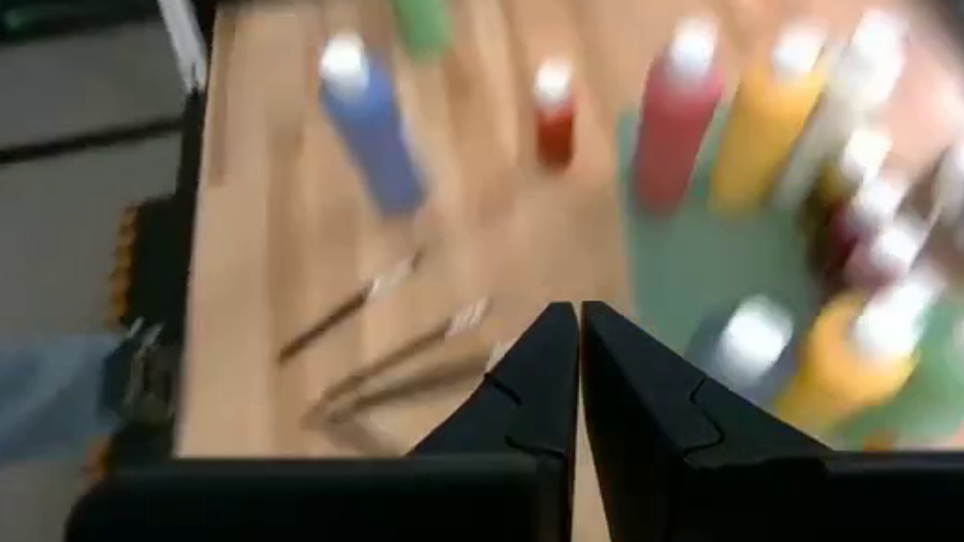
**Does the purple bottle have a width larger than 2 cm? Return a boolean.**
true

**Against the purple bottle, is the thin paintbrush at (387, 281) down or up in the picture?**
down

